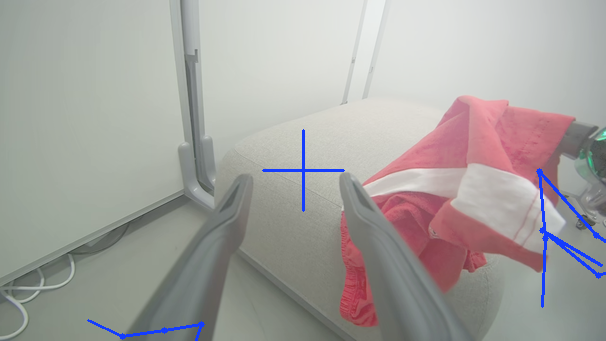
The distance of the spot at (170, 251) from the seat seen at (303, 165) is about forty-nine centimetres.
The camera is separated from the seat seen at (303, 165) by forty-three centimetres.
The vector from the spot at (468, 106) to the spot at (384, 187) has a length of eleven centimetres.
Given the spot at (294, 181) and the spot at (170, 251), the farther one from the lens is the spot at (170, 251).
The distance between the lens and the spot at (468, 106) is twenty centimetres.
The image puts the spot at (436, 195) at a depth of twenty-two centimetres.
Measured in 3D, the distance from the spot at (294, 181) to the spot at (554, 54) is one hundred twenty-nine centimetres.
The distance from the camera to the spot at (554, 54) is ninety-one centimetres.
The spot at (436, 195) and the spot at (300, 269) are twenty-nine centimetres apart.
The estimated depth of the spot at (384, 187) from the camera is twenty-five centimetres.
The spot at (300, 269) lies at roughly forty-two centimetres from the camera.
